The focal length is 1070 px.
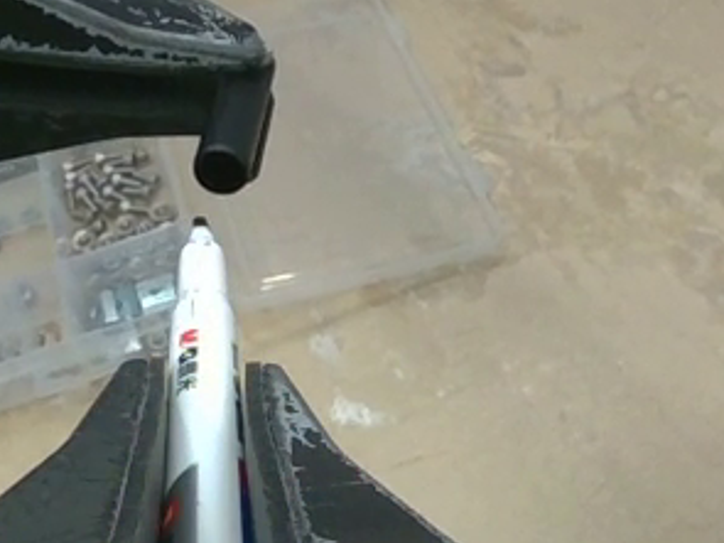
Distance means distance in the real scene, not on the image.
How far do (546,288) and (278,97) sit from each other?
7.41 inches

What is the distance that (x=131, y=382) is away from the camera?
5.15 inches

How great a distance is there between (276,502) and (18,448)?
42.6cm

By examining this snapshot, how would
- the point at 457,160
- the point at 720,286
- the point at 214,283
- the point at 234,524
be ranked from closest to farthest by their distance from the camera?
1. the point at 234,524
2. the point at 214,283
3. the point at 720,286
4. the point at 457,160

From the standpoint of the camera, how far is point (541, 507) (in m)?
0.45

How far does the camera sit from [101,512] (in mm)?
89

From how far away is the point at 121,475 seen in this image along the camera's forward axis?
9.8cm

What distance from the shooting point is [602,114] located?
559 mm

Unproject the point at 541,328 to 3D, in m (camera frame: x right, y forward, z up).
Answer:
(0.078, 0.493, -0.025)

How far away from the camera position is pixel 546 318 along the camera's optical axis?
49.5cm

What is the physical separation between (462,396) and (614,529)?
0.08 metres

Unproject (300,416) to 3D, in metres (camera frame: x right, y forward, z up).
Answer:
(-0.007, 0.122, -0.016)

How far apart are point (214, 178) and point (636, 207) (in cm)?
35.0

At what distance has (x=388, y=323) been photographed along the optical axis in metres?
0.50

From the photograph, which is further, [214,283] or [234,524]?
[214,283]

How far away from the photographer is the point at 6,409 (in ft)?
1.64

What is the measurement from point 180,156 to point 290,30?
0.11m

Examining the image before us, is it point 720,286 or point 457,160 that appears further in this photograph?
point 457,160

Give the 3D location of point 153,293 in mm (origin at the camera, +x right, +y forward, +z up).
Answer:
(-104, 518, -11)

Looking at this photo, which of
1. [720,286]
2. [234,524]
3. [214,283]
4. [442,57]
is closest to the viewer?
[234,524]

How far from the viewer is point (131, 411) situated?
0.387 ft

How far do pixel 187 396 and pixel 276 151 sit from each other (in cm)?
44.4

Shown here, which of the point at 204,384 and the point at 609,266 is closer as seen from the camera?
the point at 204,384
